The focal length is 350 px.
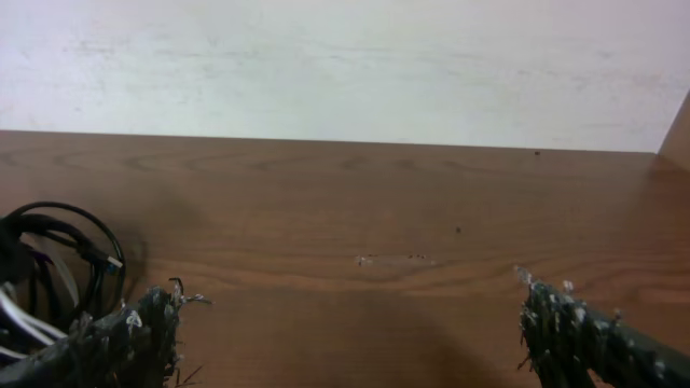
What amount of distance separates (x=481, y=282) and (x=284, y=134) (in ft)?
1.347

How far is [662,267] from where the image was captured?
14.48 inches

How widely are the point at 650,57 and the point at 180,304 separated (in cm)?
73.8

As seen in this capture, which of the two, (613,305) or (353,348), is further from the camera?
(613,305)

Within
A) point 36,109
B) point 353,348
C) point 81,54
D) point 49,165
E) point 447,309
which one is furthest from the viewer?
point 36,109

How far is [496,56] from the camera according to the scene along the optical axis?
0.546 m

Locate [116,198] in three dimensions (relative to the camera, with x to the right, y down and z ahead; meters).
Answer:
(-0.286, 0.008, 0.442)

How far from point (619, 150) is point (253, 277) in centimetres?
67.1

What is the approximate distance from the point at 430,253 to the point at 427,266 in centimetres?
2.1

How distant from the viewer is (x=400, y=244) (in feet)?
1.267

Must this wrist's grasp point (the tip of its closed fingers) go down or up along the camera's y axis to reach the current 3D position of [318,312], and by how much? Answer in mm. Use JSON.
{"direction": "down", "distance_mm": 69}

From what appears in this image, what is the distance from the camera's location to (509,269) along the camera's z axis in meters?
0.356

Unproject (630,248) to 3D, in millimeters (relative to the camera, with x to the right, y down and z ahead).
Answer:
(328, 64, 393)

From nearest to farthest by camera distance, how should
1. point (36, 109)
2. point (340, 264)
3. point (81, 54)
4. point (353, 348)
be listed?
point (353, 348) → point (340, 264) → point (81, 54) → point (36, 109)

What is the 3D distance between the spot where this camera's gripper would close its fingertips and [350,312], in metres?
0.221

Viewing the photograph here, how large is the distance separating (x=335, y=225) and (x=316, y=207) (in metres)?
0.044

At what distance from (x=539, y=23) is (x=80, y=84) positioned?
73.9 cm

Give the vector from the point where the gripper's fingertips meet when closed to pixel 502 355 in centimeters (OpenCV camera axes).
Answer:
(12.7, 9.3, 17.8)

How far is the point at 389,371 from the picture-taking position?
259 mm

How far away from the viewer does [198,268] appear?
342 millimetres

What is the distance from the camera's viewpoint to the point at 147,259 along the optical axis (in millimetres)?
351

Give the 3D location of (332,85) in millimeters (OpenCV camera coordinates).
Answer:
(-15, -174, 572)

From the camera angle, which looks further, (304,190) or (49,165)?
(49,165)

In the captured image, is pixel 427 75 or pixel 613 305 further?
pixel 427 75

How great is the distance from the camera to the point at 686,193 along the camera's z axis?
20.05 inches

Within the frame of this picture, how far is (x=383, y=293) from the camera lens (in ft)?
1.060

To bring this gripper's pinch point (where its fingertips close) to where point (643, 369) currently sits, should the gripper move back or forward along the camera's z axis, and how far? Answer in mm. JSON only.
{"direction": "back", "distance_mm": 36}
